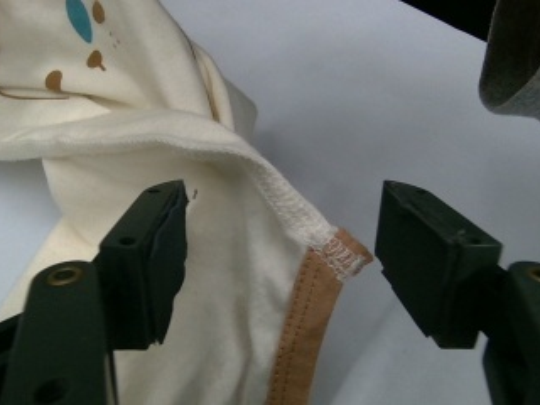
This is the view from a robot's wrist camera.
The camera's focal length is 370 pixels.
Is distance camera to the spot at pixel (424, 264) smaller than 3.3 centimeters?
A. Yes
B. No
B. No
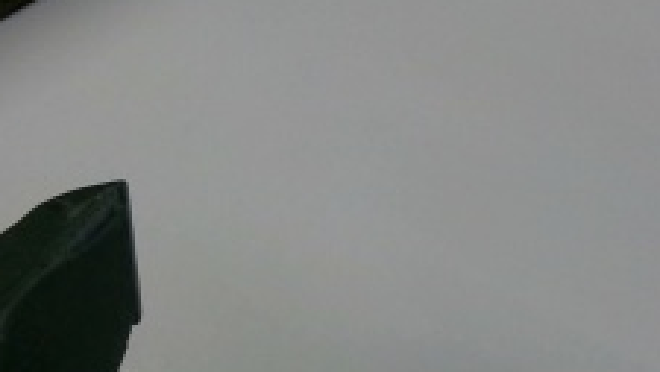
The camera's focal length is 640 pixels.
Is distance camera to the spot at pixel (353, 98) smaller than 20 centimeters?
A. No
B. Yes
A. No
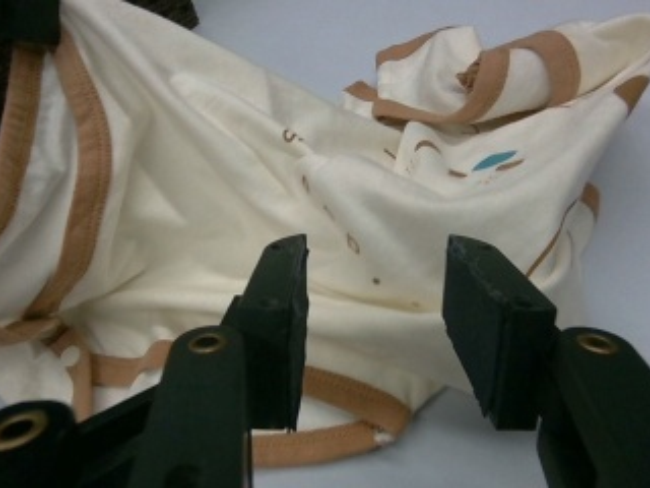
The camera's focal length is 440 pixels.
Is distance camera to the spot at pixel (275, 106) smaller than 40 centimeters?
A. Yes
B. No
A. Yes
